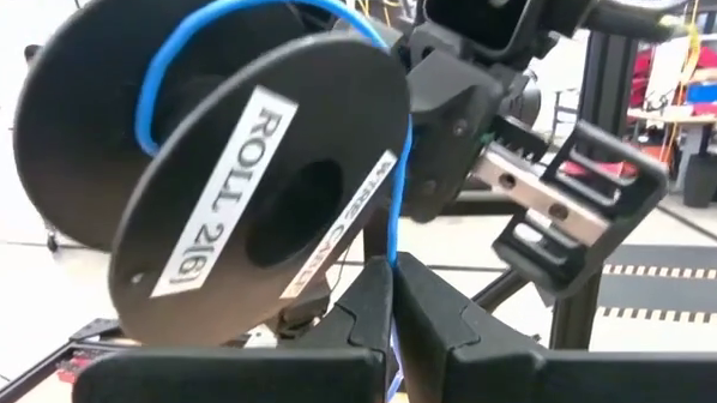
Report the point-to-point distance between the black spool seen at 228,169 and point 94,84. About 3.0 centimeters.
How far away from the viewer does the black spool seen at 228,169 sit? About 5.7 centimeters.
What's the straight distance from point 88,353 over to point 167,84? About 67.7 centimeters.
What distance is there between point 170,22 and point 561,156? About 12.5 centimeters.
